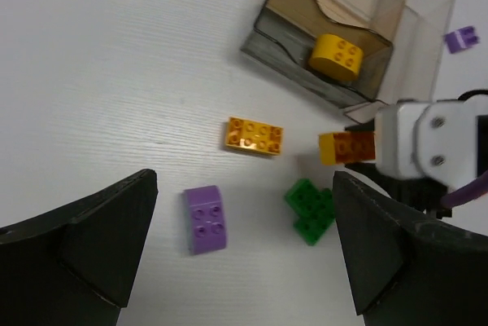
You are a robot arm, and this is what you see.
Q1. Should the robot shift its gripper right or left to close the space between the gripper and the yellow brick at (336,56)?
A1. Right

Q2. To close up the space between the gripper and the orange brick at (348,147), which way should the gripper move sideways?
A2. Right

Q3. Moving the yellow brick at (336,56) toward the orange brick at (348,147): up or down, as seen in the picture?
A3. Down

